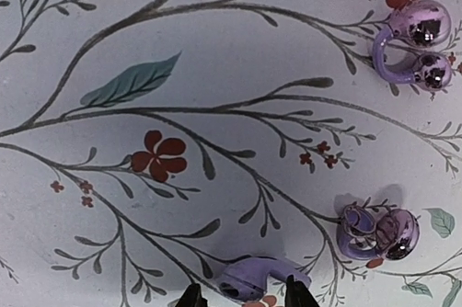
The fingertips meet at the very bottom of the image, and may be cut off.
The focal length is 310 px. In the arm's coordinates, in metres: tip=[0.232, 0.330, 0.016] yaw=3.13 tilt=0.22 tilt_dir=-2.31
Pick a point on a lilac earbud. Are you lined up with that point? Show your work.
Lilac earbud: at (380, 238)
Where the gripper would land: (245, 296)
Error right in the picture ≈ 0.048 m
Error up in the picture ≈ 0.014 m
Picture right, in the arm's axes = (cos(yaw), sin(yaw)) = (cos(3.13), sin(3.13)) = (-1.000, 0.012)
Picture up, in the arm's axes = (-sin(yaw), cos(yaw)) = (-0.012, -1.000)
Move = error right * picture right + error up * picture up = 0.048 * (-1.000, 0.012) + 0.014 * (-0.012, -1.000) = (-0.048, -0.013) m
New position = tip + move = (0.232, 0.330) + (-0.048, -0.013) = (0.184, 0.317) m
Length of the move = sqrt((-0.048)^2 + (-0.013)^2) = 0.050 m
Lined up (within 0.02 m)? 0.050 >= 0.02, so no
